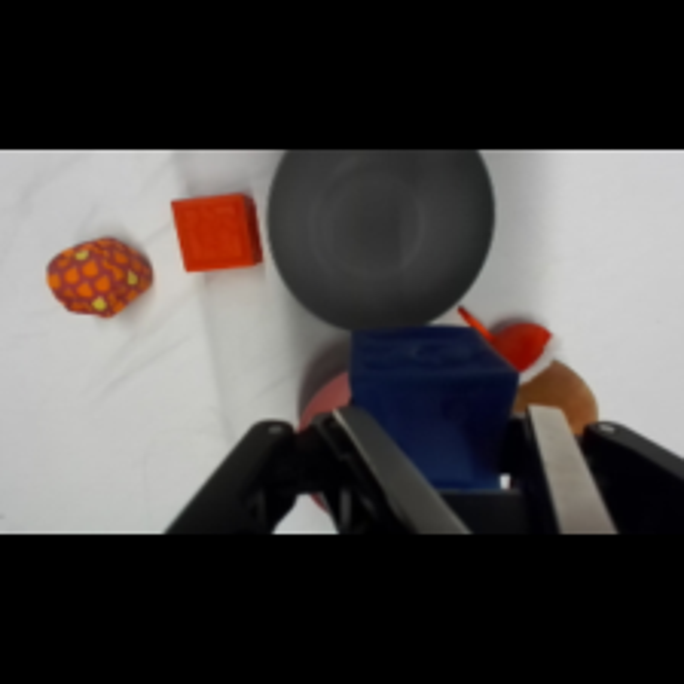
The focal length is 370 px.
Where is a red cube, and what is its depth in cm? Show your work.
Location: (215, 233)
Endpoints: (177, 237), (256, 229)
Apparent size = sqrt((256 - 177)**2 + (237 - 229)**2) = 79 px
Real size ~ 6.0 cm
Distance = focal length * real size / apparent size = 370 * 6.0 / 79 = 28.1 cm
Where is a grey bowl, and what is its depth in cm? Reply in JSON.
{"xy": [361, 239], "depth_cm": 33.4}
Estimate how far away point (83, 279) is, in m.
0.285
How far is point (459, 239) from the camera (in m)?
0.310
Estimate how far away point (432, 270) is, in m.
0.329
